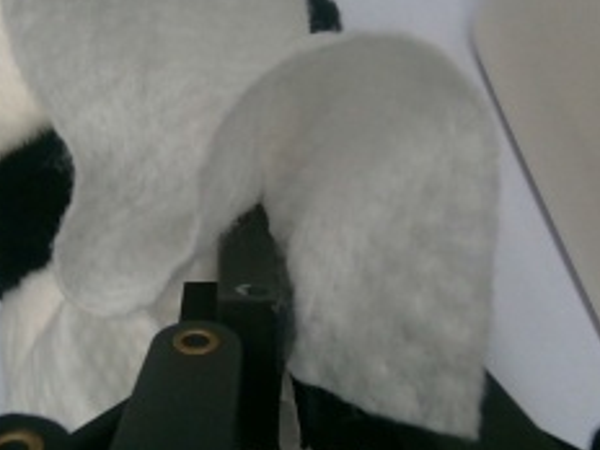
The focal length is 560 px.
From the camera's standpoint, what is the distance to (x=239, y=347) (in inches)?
2.77

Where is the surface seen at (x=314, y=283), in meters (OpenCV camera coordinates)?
(0.002, 0.008, 0.081)

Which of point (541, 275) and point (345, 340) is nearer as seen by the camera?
point (345, 340)

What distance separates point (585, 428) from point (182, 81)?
227 millimetres

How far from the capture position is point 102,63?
89 millimetres

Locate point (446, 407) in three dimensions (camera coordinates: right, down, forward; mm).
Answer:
(16, 20, 64)

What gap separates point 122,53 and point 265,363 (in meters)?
0.05

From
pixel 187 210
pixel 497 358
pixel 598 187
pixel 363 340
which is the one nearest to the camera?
pixel 363 340

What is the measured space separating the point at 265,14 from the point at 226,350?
52 millimetres

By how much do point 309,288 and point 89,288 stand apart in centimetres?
4.6

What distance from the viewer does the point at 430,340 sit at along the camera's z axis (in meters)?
0.07

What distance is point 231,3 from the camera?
0.09 meters

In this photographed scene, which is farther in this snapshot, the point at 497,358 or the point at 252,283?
the point at 497,358

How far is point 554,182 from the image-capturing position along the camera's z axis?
0.818 ft

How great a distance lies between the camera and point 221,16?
0.09 meters

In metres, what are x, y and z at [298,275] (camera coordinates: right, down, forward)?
(0.000, 0.007, 0.084)

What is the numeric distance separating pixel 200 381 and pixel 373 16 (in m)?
0.27

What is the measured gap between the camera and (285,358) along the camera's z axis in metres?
0.08

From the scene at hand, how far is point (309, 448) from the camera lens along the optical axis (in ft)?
0.26

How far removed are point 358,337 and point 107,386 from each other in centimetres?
5.8

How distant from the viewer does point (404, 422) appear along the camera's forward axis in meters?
0.07

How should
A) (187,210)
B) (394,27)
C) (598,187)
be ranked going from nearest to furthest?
(187,210) < (598,187) < (394,27)

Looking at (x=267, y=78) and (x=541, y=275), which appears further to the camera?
(x=541, y=275)
